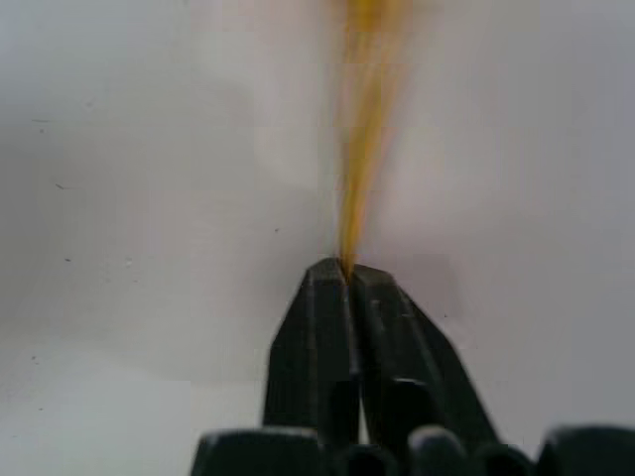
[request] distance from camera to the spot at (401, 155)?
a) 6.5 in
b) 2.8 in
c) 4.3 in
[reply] c) 4.3 in
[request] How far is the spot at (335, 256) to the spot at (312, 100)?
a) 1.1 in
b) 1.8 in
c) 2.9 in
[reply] b) 1.8 in
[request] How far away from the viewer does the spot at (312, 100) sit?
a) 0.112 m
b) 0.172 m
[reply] a) 0.112 m
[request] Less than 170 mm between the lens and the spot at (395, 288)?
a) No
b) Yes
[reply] b) Yes
